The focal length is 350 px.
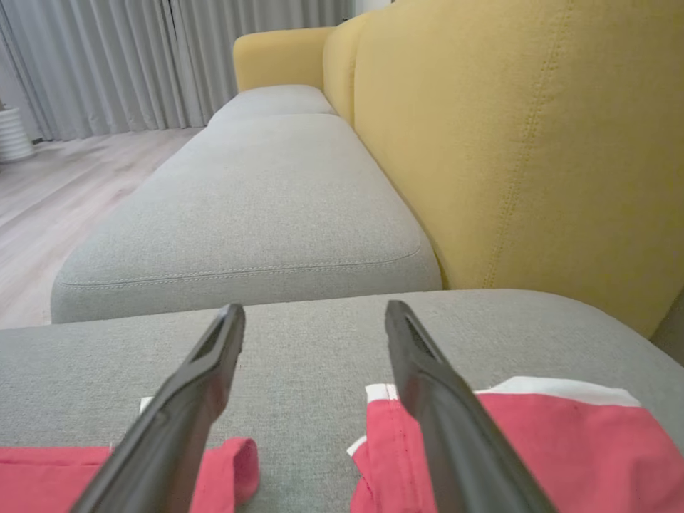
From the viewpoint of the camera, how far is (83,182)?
6.259ft

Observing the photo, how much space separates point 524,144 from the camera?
0.382m

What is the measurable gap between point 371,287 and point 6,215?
1974 millimetres

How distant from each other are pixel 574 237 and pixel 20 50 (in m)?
4.144

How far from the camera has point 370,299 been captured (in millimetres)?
360

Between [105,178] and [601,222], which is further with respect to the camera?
[105,178]

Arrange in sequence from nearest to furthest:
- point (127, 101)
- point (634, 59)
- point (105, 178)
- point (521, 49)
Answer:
point (634, 59) < point (521, 49) < point (105, 178) < point (127, 101)

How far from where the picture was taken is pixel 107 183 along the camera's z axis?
1.866 m

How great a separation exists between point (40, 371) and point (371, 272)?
1.161ft

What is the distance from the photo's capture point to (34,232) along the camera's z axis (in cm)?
134.2

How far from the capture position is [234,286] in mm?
438

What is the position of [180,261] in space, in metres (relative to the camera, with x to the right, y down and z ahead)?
(-0.213, 0.007, 0.446)

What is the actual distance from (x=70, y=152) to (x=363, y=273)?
3.178m

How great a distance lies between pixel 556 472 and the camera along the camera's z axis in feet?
0.495

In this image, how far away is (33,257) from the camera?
1.158 m

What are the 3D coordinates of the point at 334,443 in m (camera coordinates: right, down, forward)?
(-0.004, 0.107, 0.192)

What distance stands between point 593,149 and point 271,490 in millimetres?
407

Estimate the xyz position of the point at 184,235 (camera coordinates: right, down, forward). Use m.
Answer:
(-0.223, -0.030, 0.481)

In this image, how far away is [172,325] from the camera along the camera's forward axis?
0.301m

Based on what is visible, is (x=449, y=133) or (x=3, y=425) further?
(x=449, y=133)

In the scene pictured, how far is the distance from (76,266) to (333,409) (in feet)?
1.426

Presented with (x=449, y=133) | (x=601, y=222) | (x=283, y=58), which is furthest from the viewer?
(x=283, y=58)

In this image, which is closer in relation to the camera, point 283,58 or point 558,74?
point 558,74
